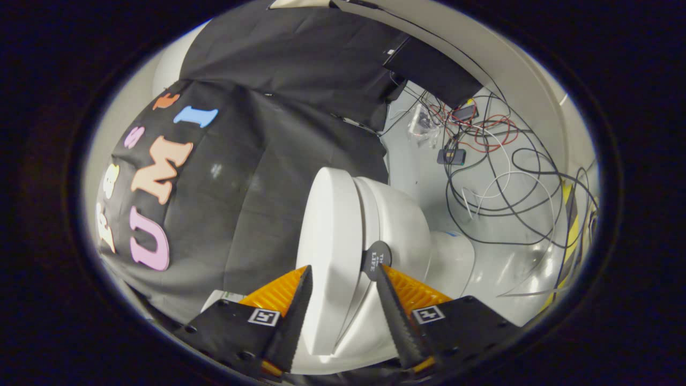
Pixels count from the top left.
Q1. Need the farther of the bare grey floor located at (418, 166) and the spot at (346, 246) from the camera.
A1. The bare grey floor located at (418, 166).

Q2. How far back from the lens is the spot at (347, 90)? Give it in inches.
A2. Depth: 32.7in.

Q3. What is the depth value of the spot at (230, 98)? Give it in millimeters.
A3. Around 690mm.

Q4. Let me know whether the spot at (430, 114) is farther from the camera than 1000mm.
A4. No.

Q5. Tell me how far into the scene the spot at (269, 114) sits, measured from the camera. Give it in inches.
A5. It's about 31.3in away.

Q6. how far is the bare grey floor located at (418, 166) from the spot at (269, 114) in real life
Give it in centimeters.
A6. About 82.4cm.

